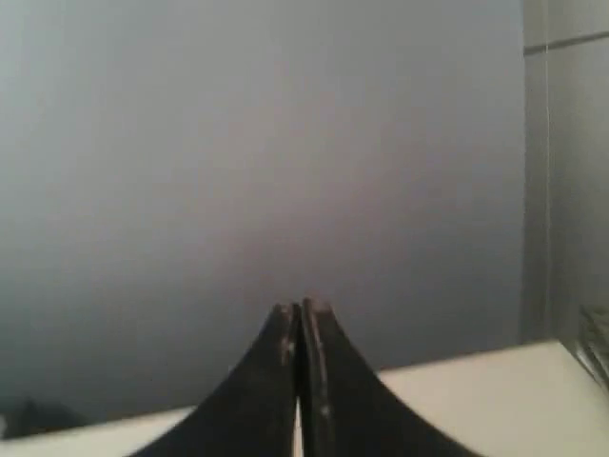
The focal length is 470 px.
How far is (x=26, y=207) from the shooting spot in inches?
33.54

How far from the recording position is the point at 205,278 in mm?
928

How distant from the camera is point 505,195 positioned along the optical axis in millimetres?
955

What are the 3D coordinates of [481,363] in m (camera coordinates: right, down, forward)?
(0.277, 0.240, 0.734)

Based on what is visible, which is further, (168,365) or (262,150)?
(168,365)

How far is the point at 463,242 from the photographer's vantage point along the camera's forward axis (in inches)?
38.45

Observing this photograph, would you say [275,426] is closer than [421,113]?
Yes

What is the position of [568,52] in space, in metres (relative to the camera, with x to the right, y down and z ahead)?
(0.496, -0.291, 0.883)

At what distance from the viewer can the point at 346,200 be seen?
0.912m

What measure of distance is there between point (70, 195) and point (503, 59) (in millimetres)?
822

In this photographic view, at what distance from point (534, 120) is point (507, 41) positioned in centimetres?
18.5

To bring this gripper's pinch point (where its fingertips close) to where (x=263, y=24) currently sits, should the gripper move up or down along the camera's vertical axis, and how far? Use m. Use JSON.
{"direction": "up", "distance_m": 0.344}

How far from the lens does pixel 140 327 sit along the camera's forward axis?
95.2 centimetres

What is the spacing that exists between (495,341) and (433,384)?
16.73 inches

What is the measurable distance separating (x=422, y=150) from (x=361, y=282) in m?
0.293

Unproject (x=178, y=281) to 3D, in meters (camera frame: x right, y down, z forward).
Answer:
(-0.244, 0.143, 0.924)

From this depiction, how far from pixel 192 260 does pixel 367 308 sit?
378mm

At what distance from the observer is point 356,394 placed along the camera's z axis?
0.246 feet

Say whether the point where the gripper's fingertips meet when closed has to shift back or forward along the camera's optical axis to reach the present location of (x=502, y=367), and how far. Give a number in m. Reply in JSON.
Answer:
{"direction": "forward", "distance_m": 0.599}

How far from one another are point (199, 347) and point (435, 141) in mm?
632

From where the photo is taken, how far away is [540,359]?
2.358 feet

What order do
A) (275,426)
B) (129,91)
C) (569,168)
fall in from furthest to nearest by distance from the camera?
(569,168)
(129,91)
(275,426)

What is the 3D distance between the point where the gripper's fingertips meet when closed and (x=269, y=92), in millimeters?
752

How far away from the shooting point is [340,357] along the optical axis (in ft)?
0.286

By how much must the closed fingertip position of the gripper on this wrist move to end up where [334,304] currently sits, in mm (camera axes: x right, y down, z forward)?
(67, 168, 859)

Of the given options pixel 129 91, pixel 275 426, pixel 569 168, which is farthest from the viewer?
pixel 569 168
